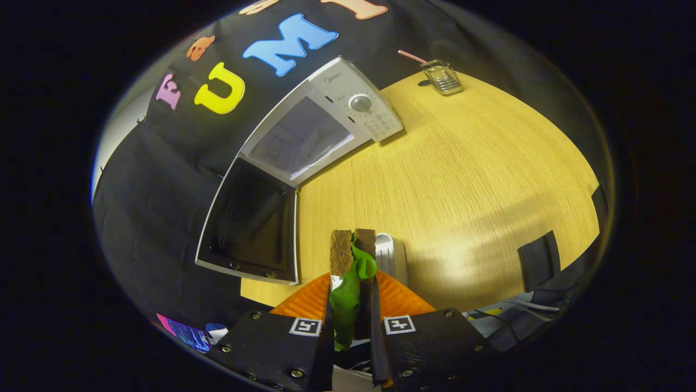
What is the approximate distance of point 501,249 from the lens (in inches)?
6.88

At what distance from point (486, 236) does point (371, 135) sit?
322 millimetres

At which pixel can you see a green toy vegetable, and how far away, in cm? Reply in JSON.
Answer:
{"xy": [350, 288], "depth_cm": 10.0}

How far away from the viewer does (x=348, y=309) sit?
0.091 m

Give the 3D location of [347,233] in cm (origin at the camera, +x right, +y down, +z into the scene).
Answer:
(-0.4, 2.5, 12.7)

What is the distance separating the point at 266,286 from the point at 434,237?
0.528m

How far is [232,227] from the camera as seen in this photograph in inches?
11.85

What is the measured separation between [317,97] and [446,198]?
31.9 cm

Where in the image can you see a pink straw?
(411, 56)

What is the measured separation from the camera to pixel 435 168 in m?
0.296

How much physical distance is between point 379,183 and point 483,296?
30.9 centimetres

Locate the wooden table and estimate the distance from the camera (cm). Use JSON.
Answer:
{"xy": [478, 179], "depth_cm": 23.4}

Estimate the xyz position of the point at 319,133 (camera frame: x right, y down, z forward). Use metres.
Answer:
(-0.080, -0.194, 0.395)

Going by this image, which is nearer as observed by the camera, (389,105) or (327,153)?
(389,105)

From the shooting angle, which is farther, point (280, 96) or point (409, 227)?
point (280, 96)

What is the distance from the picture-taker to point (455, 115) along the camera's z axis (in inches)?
11.86

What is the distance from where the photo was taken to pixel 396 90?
0.476 meters

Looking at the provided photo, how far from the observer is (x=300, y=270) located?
41.4cm

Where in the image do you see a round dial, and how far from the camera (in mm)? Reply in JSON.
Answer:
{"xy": [360, 103], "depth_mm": 289}

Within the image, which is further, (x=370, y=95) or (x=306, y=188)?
(x=306, y=188)

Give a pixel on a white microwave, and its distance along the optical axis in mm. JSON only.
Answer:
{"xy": [326, 120], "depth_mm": 355}

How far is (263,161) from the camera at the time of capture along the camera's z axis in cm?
45.1
